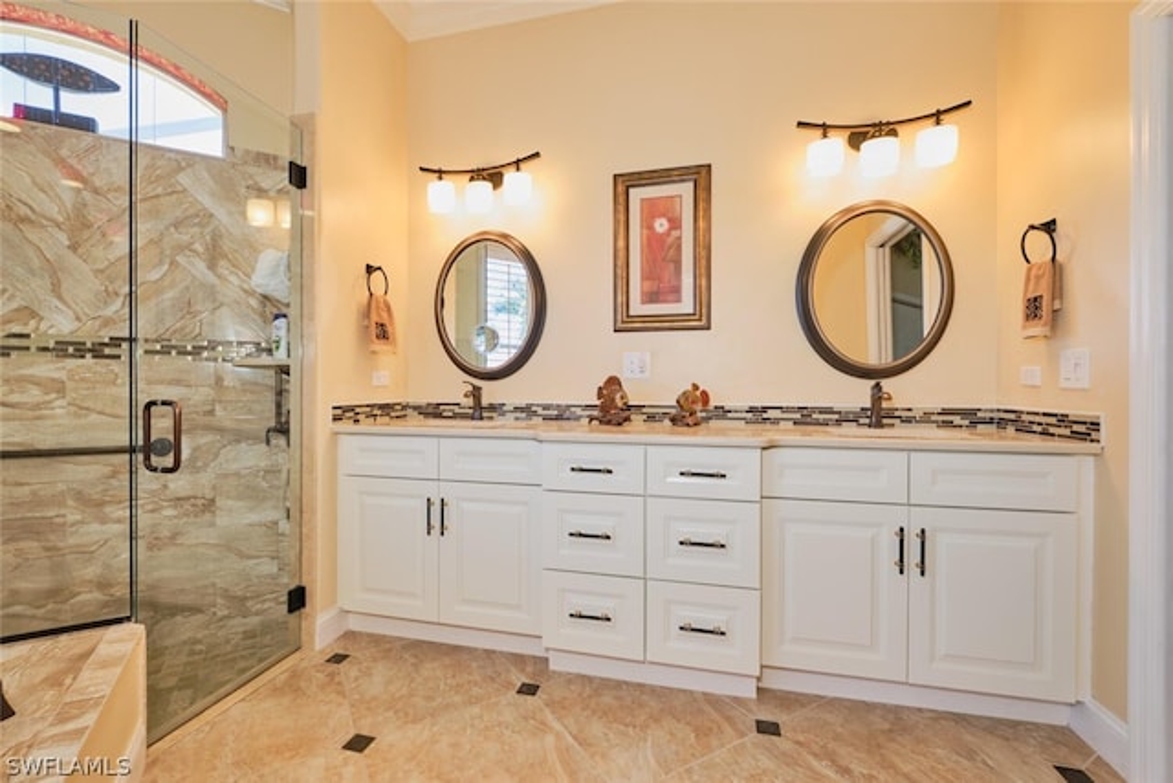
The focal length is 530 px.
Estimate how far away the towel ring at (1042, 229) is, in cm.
191.7
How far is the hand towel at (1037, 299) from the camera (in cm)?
191.0
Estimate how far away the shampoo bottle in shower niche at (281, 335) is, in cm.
240.0
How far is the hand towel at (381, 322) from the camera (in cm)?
264.6
